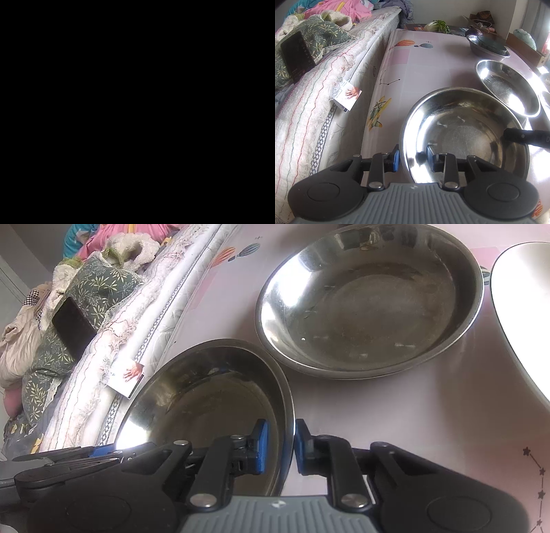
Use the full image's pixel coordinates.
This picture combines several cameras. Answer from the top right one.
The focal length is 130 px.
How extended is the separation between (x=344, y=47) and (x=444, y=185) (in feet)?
1.116

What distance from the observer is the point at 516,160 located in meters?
0.135

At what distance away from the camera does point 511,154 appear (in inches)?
5.76

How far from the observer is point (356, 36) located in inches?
13.05

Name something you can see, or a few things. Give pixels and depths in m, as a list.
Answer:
- bench (421, 68): 0.295 m

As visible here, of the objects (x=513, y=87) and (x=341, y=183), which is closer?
(x=341, y=183)

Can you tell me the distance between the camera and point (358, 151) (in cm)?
32.9

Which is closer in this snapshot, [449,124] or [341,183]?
[341,183]

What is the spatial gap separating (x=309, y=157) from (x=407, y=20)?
1715 mm

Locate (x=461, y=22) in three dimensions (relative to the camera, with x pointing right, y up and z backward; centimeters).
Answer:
(71.7, 141.6, -143.1)

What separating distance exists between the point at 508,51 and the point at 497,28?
1.250 meters

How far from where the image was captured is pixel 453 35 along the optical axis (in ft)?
1.554

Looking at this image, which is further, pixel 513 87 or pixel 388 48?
pixel 388 48

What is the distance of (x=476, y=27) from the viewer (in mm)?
1271

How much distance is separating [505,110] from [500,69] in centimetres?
19.5

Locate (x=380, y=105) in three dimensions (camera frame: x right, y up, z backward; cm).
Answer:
(-6.2, 2.2, -23.3)

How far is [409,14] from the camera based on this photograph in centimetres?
115.5

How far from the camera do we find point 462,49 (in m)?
0.387
